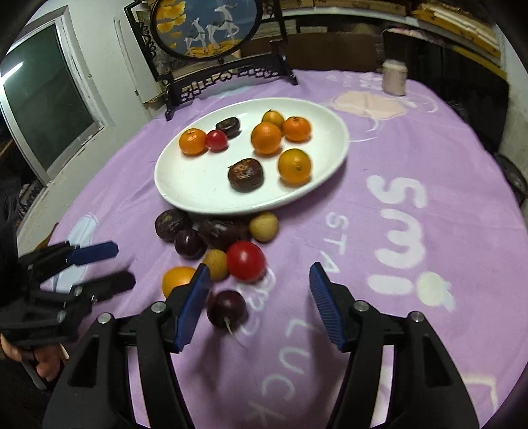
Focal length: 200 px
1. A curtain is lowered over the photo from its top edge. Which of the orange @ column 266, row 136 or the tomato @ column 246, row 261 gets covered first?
The orange
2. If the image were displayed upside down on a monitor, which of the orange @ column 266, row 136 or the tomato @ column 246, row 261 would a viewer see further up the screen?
The tomato
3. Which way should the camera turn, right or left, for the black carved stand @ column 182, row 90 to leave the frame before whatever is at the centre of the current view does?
Right
